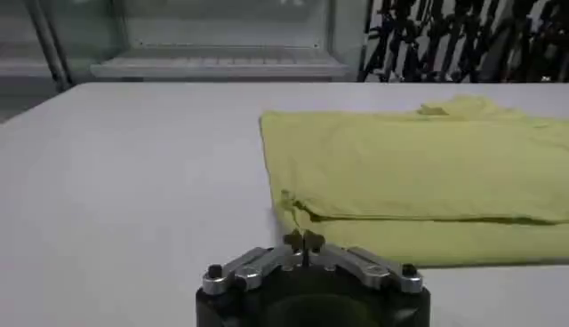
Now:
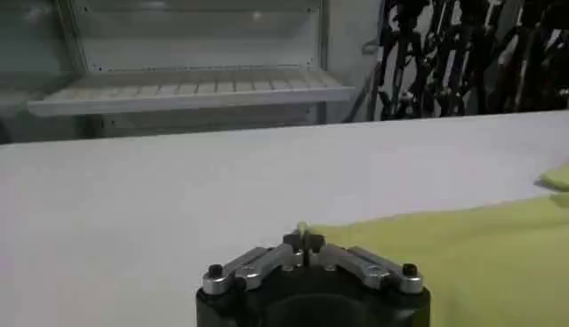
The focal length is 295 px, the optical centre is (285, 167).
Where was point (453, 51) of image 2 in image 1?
[446, 39]
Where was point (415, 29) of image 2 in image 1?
[409, 17]
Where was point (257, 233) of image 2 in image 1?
[238, 125]
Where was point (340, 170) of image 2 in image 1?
[299, 105]
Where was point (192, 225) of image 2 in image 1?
[203, 121]
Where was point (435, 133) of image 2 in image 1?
[379, 91]
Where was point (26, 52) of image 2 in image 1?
[89, 27]
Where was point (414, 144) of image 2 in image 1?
[359, 96]
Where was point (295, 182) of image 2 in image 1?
[268, 108]
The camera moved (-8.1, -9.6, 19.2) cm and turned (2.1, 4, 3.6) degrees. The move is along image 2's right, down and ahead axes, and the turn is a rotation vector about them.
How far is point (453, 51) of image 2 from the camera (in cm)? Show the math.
Same point in image 1: (446, 39)
Lens distortion: small
With the camera's turn undone = (446, 39) rotated by (-2.1, -4, -3.6) degrees = (411, 47)
Shift in x = 411 - 453 = -42 px
Pixels from centre = 411 - 285 = 126 px
Depth = (focal length * move right - pixels from centre * move ahead) / shift = (295 * (-8.1) - 126 * 19.2) / (-42) = (-2389.5 - 2419.2) / (-42) = -4808.7 / (-42) = 114.5 cm
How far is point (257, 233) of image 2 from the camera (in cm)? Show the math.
Same point in image 1: (238, 125)
Lens distortion: small
With the camera's turn undone = (238, 125) rotated by (-2.1, -4, -3.6) degrees = (215, 139)
Shift in y = 139 - 233 = -94 px
Pixels from centre = 139 - 167 = -28 px
Depth = (focal length * move down - pixels from centre * move ahead) / shift = (295 * (-9.6) - (-28) * 19.2) / (-94) = (-2832 - (-537.6)) / (-94) = -2294.4 / (-94) = 24.4 cm
